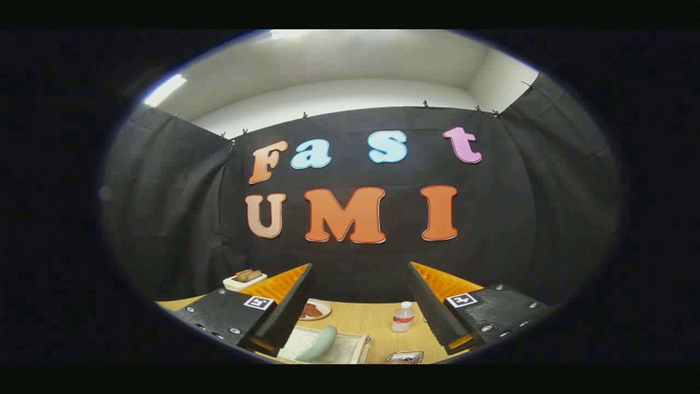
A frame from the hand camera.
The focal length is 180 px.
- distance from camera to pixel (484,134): 66.1 cm
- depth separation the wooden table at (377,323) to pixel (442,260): 11.3 cm
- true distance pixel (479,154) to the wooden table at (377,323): 93.1 cm
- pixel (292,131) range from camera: 85.5 cm
